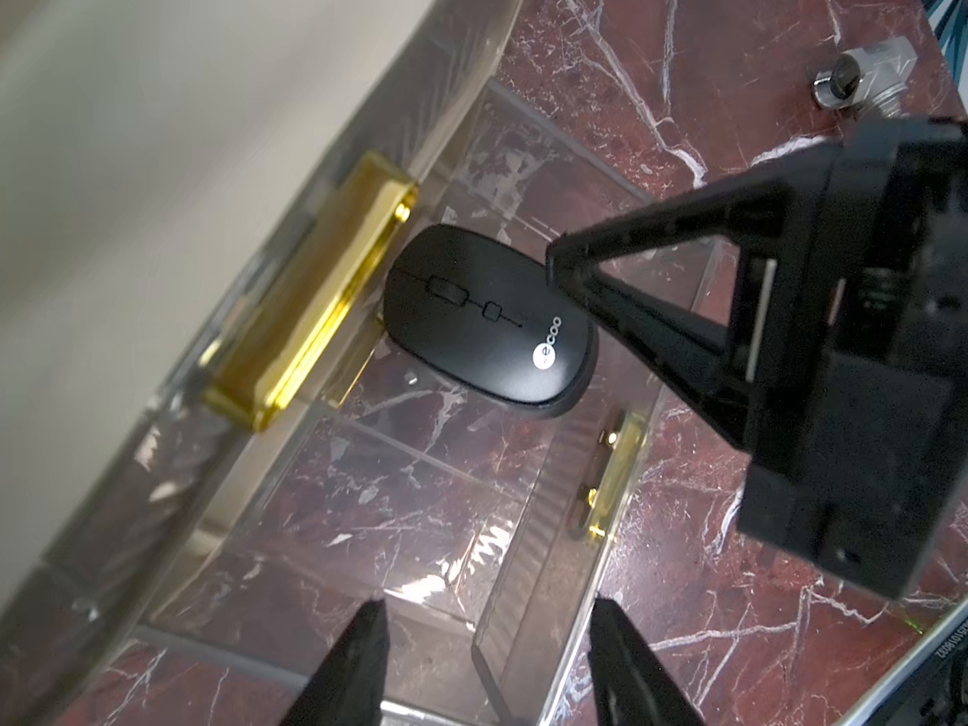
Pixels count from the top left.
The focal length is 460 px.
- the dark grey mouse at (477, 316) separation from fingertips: 0.108 metres
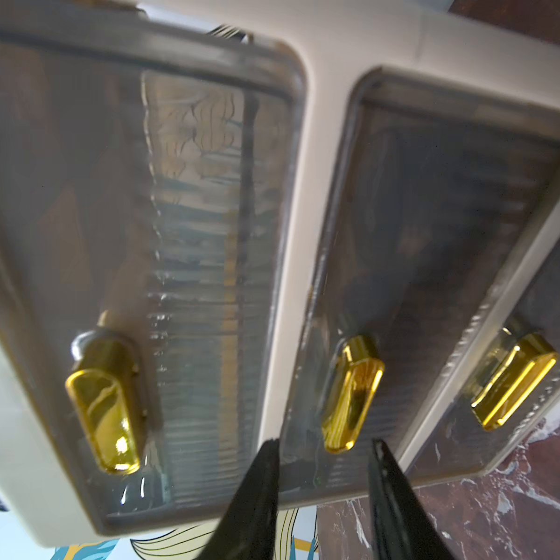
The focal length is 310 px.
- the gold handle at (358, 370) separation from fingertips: 0.026 metres
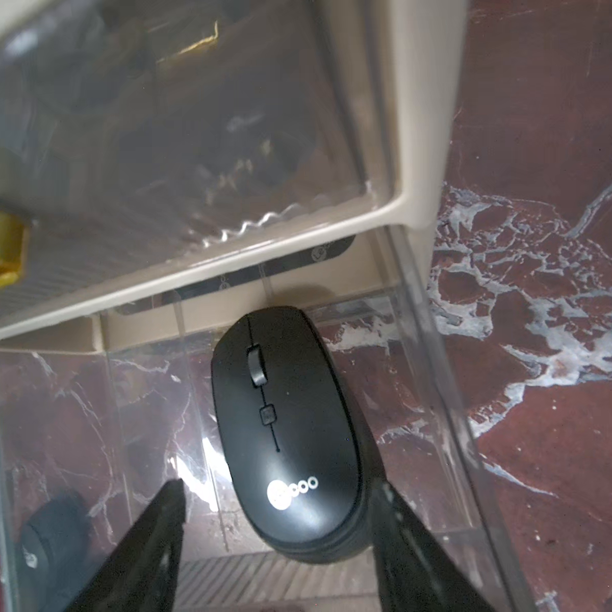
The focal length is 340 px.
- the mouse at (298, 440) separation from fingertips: 0.033 metres
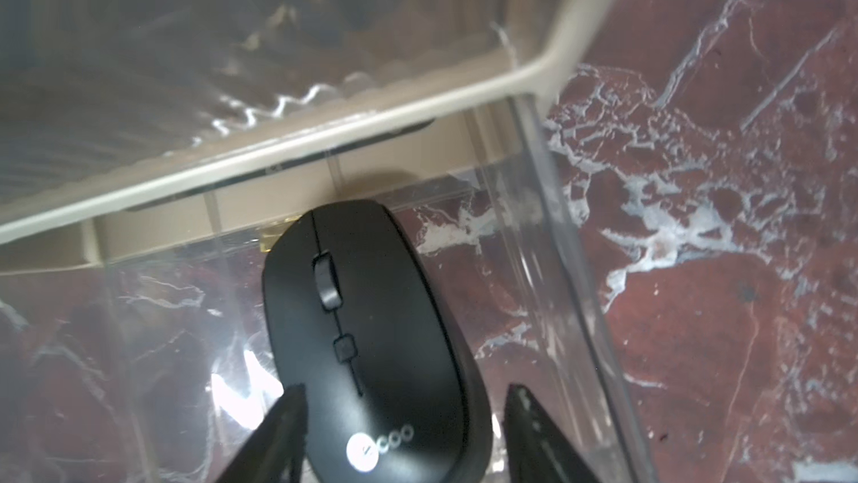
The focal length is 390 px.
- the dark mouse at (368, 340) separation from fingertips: 0.023 metres
